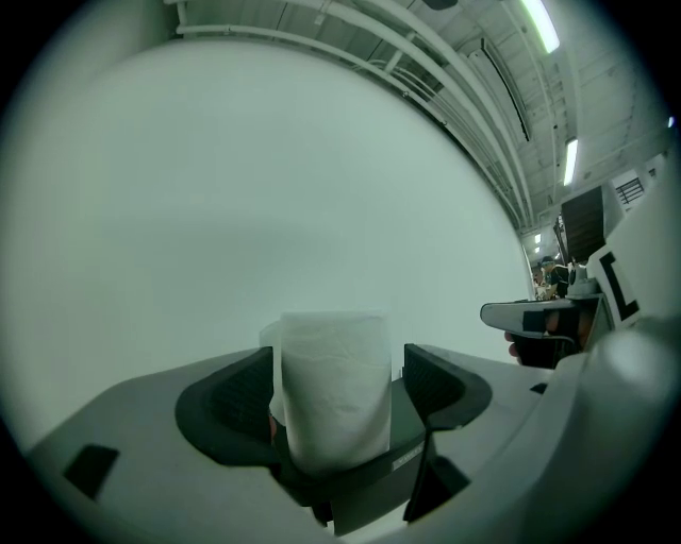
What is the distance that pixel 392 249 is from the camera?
24.4 centimetres

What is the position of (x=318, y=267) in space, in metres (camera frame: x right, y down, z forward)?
(-0.026, -0.003, 0.183)

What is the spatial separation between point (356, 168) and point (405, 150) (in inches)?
10.24

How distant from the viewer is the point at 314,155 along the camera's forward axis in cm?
22.7

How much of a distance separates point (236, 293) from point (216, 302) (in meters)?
0.02

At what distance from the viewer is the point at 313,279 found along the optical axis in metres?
0.18

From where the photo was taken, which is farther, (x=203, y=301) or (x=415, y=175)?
(x=415, y=175)

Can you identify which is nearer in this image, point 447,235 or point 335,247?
point 335,247

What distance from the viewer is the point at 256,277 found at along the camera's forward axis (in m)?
0.15

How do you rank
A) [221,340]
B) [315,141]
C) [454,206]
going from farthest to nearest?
[454,206], [315,141], [221,340]

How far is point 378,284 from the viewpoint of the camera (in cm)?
21.4

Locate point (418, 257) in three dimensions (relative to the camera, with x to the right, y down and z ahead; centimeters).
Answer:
(13.9, -2.2, 27.1)

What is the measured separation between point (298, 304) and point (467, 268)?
438 millimetres

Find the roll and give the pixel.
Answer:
(332,388)

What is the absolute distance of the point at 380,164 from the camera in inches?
11.81

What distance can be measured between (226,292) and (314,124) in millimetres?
336

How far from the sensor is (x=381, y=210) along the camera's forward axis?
257 millimetres

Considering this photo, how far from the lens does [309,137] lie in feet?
0.77
